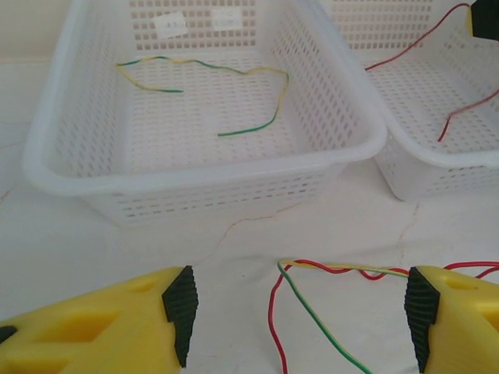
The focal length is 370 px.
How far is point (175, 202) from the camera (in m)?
0.290
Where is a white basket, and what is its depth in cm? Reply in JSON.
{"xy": [145, 155], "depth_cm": 38.3}
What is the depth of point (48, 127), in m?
0.262
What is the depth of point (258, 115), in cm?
44.5
